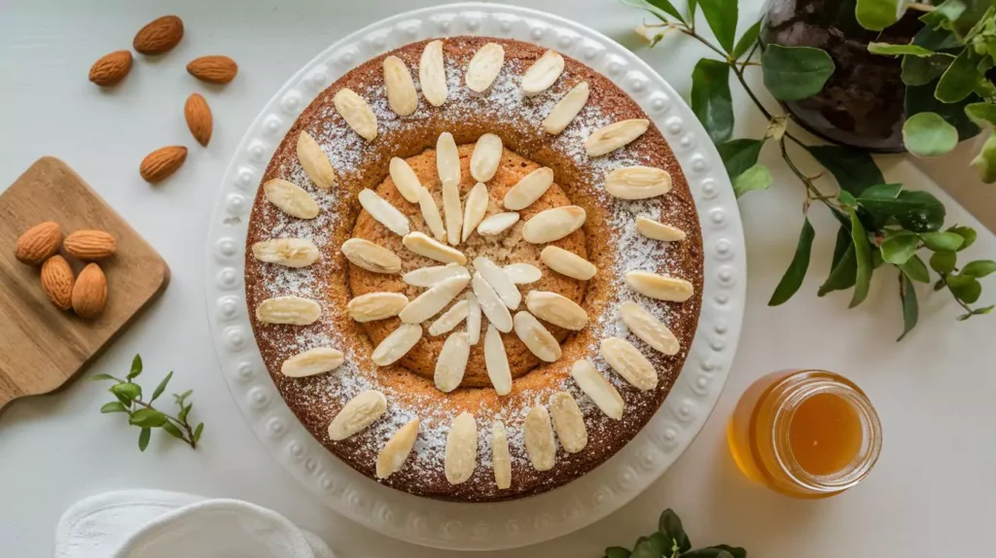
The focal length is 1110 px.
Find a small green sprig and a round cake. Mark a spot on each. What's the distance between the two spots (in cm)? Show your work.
Small green sprig: pixel (147, 409), depth ≈ 56.0 cm
Round cake: pixel (472, 267), depth ≈ 51.4 cm
Difference across the image ≈ 18.0 cm
Depth difference = 56.0 − 51.4 = 4.6 cm
Straight-line distance = √(difference across the image² + depth difference²) = √(18.0² + 4.6²) = 18.6 cm
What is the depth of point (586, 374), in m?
0.502
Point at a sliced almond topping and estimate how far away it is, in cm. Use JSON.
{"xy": [461, 448], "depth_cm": 50.0}
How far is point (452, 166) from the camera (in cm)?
51.5
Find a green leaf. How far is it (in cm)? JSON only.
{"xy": [861, 260], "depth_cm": 49.9}
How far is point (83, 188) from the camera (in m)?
0.576
